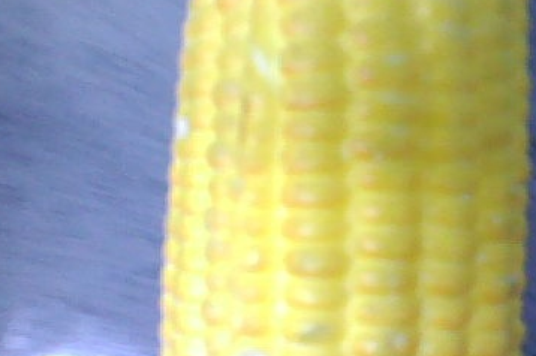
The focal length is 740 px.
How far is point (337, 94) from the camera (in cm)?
7.7
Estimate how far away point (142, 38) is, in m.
0.227
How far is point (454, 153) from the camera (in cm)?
8.0
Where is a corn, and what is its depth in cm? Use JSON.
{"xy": [343, 253], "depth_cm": 7.6}
